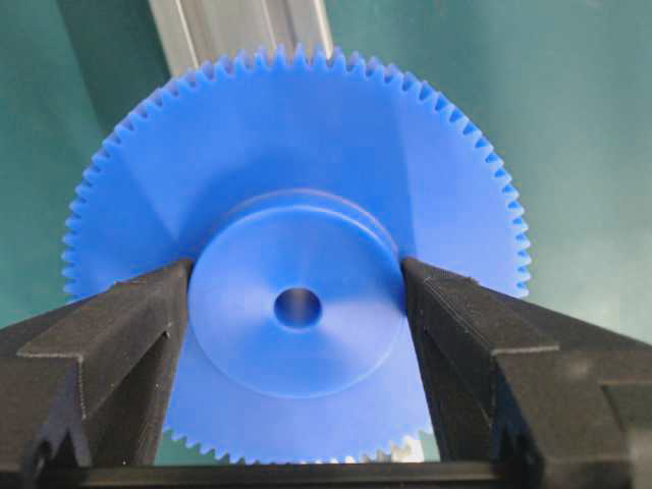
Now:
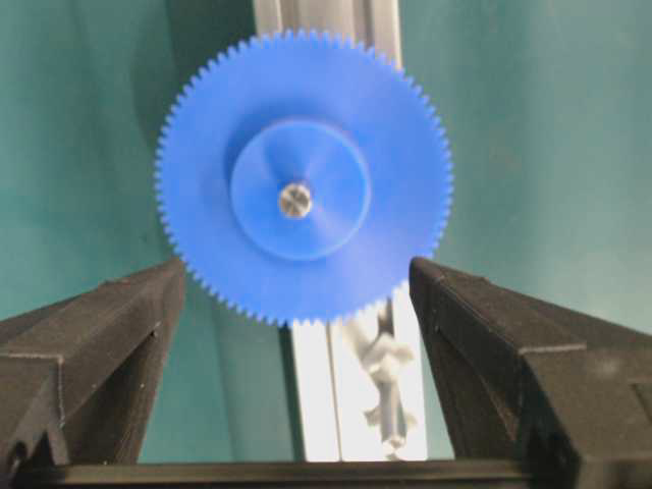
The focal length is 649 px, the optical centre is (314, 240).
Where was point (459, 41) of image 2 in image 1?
[405, 25]
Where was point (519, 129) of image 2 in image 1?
[485, 117]
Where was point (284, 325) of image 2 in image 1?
hidden
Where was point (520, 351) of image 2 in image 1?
on the gripper
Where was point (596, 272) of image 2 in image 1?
[589, 261]
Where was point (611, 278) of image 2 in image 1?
[606, 265]
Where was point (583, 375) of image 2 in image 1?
on the gripper
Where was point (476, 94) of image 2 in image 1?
[431, 83]
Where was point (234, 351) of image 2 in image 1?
hidden
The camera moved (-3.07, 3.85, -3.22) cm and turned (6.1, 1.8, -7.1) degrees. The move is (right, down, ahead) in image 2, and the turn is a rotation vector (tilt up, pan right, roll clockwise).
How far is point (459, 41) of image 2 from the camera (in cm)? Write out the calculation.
Same point in image 1: (405, 25)
Lens distortion: small
Corrected for the turn = (405, 25) rotated by (-6.1, -1.8, 7.1) degrees = (403, 111)
Shift in y = 111 - 41 = 70 px
Pixels from centre = 111 - 240 = -129 px
Depth = (focal length · move down - pixels from centre · move ahead) / shift = (649 · 3.85 - (-129) · (-3.22)) / 70 = (2498.65 - 415.38) / 70 = 2083.27 / 70 = 29.8 cm
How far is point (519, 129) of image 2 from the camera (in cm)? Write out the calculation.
Same point in image 1: (485, 117)
Lens distortion: small
Corrected for the turn = (485, 117) rotated by (-6.1, -1.8, 7.1) degrees = (471, 208)
Shift in y = 208 - 129 = 79 px
Pixels from centre = 208 - 240 = -32 px
Depth = (focal length · move down - pixels from centre · move ahead) / shift = (649 · 3.85 - (-32) · (-3.22)) / 79 = (2498.65 - 103.04) / 79 = 2395.61 / 79 = 30.3 cm
